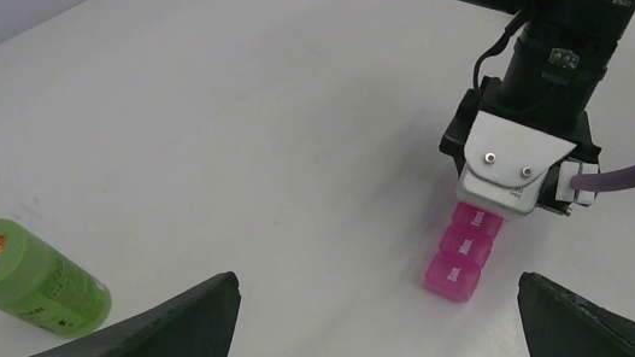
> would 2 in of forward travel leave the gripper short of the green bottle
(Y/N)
Y.
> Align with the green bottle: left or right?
Left.
